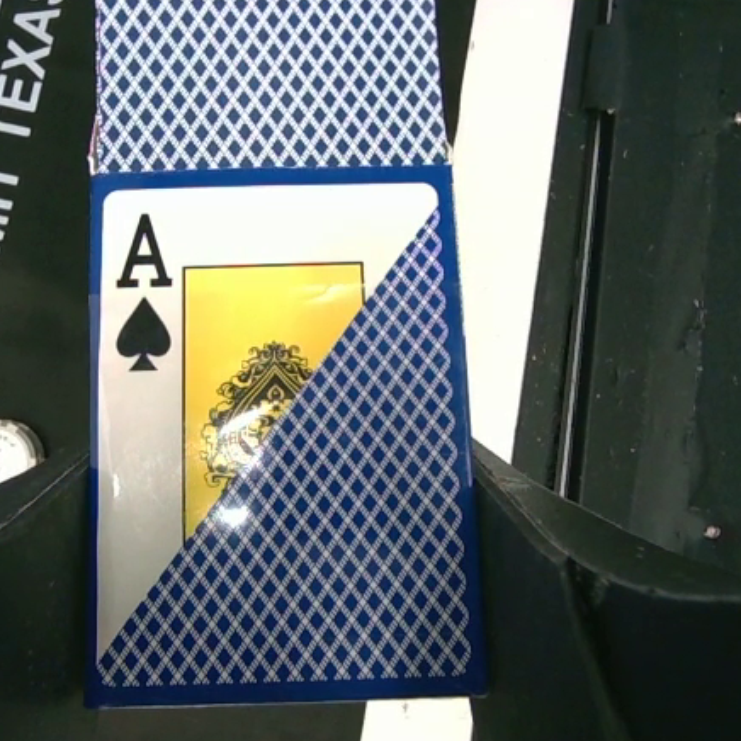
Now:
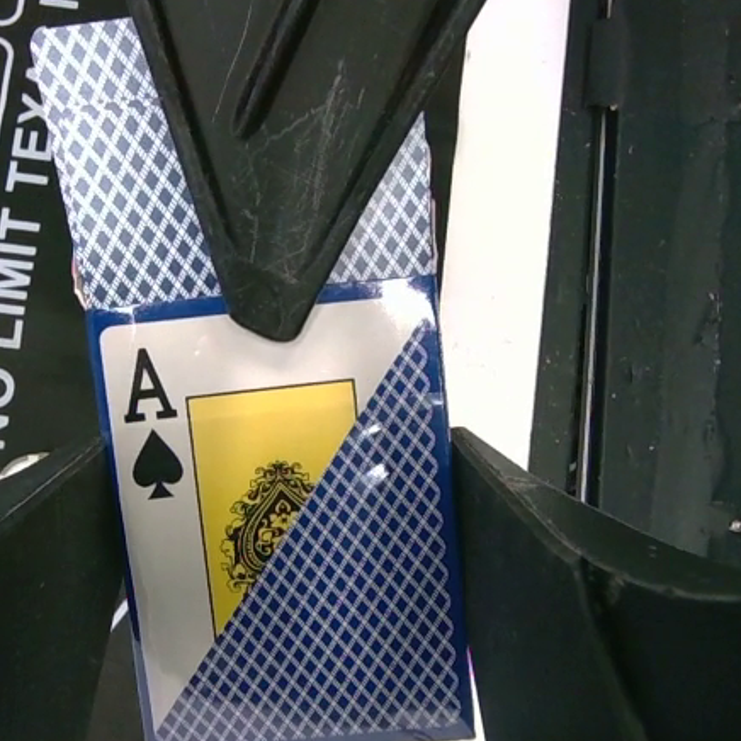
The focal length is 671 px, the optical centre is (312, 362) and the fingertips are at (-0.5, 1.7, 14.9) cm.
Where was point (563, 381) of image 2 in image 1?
[548, 380]
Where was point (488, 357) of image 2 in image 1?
[477, 351]
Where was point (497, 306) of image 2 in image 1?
[487, 300]
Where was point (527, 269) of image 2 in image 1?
[520, 264]
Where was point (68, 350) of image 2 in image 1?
[38, 311]
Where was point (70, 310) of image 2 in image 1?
[43, 269]
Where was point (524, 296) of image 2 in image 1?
[515, 291]
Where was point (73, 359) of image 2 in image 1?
[43, 321]
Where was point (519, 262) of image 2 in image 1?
[511, 258]
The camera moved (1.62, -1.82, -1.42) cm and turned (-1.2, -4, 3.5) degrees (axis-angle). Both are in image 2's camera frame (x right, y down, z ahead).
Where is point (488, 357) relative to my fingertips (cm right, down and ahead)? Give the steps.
In image 1: (477, 351)
Lens distortion: small
Without the rotation = (477, 351) rotated by (1.2, 4, -3.5) degrees = (526, 325)
Shift in x = 526 − 488 = 38 px
Pixels from centre = 526 − 312 = 214 px
Depth = (focal length × move right − pixels from centre × move ahead) / shift = (671 × 1.62 − 214 × (-1.42)) / 38 = (1087.02 − (-303.88)) / 38 = 1390.9 / 38 = 36.6 cm
Right of the camera = (x − centre x) × depth / focal length = (488 − 312) × 36.6 / 671 = 9.6 cm
Down from the camera = (y − centre y) × depth / focal length = (357 − 362) × 36.6 / 671 = -0.3 cm
From the fingertips = (right, down, depth) − fingertips = (9.6, -0.3, 36.6) − (-0.5, 1.7, 14.9) = (10.1, -2.0, 21.7) cm
Between the fingers? no
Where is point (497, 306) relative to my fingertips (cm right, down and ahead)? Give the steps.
In image 1: (487, 300)
Lens distortion: small
Without the rotation = (487, 300) rotated by (1.2, 4, -3.5) degrees = (534, 272)
Shift in x = 534 − 497 = 37 px
Pixels from centre = 534 − 312 = 222 px
Depth = (focal length × move right − pixels from centre × move ahead) / shift = (671 × 1.62 − 222 × (-1.42)) / 37 = (1087.02 − (-315.24)) / 37 = 1402.26 / 37 = 37.9 cm
Right of the camera = (x − centre x) × depth / focal length = (497 − 312) × 37.9 / 671 = 10.4 cm
Down from the camera = (y − centre y) × depth / focal length = (306 − 362) × 37.9 / 671 = -3.2 cm
From the fingertips = (right, down, depth) − fingertips = (10.4, -3.2, 37.9) − (-0.5, 1.7, 14.9) = (10.9, -4.9, 23.0) cm
Between the fingers? no
